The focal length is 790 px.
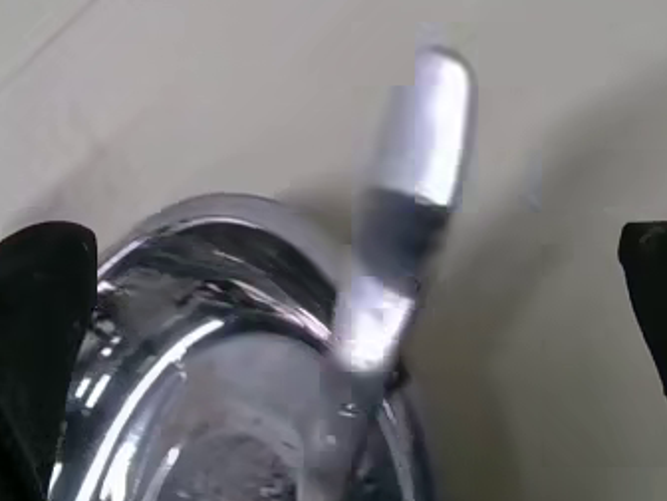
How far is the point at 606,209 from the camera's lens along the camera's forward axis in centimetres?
12.7

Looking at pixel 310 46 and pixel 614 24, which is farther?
pixel 310 46

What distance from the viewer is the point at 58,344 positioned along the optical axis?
0.283 feet

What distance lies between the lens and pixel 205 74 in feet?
0.748

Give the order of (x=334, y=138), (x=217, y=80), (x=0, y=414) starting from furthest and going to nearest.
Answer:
(x=217, y=80) → (x=334, y=138) → (x=0, y=414)

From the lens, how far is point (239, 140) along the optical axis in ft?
0.674

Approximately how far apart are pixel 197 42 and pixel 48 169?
3.35 inches

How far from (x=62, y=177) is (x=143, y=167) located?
0.172 ft

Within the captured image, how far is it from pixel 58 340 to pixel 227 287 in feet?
0.250

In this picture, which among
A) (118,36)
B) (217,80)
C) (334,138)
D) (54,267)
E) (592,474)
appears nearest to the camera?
(54,267)

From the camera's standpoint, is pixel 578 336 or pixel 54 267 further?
pixel 578 336

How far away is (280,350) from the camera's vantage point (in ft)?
0.502

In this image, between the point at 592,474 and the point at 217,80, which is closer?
the point at 592,474

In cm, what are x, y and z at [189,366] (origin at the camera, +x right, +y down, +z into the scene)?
(-3.2, 2.5, 17.4)

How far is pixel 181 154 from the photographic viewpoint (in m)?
0.224

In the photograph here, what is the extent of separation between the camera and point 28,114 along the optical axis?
1.020 feet

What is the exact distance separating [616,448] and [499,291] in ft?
0.106

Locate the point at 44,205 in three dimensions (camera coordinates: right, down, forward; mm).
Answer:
(-104, -16, 275)

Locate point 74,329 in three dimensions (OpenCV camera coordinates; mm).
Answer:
(-31, 9, 92)

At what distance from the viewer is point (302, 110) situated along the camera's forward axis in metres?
0.191

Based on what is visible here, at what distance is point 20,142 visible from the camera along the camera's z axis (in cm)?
30.8

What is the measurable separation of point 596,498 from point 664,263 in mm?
38

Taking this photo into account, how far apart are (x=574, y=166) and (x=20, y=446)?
98 millimetres
